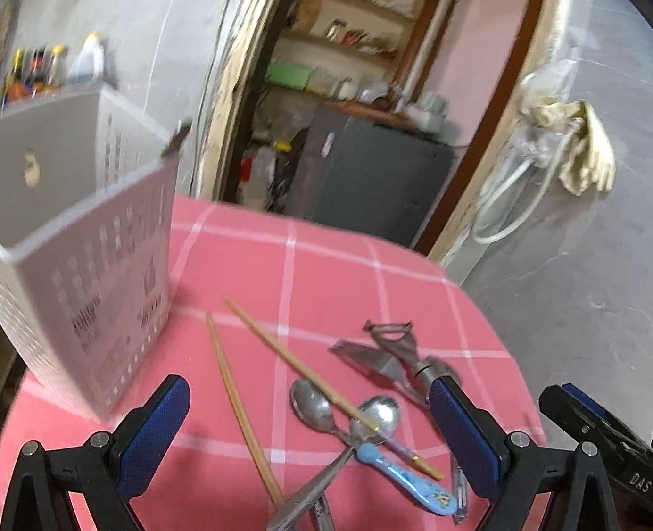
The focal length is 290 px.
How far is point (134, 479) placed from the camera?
0.050 meters

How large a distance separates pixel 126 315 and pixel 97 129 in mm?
121

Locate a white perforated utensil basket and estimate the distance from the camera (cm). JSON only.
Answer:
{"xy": [79, 259], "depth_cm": 7.9}

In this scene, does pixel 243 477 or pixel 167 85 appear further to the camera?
pixel 167 85

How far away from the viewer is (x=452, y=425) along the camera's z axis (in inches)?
3.22

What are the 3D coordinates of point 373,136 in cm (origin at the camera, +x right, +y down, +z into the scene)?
(17.2, -46.4, 96.6)

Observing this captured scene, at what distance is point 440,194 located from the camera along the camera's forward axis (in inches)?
46.02

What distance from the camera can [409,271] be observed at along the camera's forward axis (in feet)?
1.158

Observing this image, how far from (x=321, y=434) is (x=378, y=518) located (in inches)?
2.90

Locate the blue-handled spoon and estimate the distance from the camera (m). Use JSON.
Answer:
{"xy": [414, 478], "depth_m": 0.150}

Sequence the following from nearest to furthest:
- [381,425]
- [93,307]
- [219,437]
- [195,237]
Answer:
[93,307] → [219,437] → [381,425] → [195,237]

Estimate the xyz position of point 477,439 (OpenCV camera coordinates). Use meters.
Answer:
(0.046, 0.050, 0.066)

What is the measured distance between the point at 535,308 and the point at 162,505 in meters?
0.825

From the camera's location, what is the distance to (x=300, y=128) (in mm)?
1702

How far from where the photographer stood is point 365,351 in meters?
0.236

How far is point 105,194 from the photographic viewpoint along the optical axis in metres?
0.085

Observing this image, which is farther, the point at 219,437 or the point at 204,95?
the point at 204,95

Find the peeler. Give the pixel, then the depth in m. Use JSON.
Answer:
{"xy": [397, 344], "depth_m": 0.260}

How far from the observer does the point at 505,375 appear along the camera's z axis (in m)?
0.273

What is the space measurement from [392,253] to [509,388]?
223 mm
